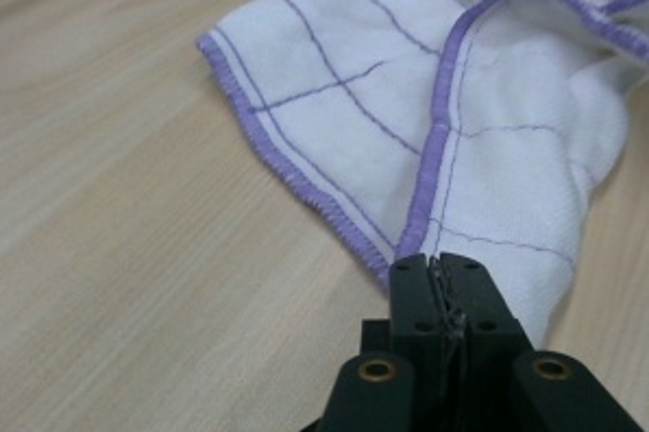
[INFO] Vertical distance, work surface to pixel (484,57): 1.6 centimetres
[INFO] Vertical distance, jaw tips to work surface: 3.1 centimetres
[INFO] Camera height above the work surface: 12.8 centimetres
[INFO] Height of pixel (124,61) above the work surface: 0.0 centimetres
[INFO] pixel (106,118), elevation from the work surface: 0.0 centimetres
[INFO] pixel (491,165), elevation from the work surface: 1.6 centimetres
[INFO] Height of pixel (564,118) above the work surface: 2.1 centimetres
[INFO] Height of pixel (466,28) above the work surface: 1.8 centimetres
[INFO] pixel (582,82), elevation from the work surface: 2.2 centimetres
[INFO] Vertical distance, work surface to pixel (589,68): 2.3 centimetres
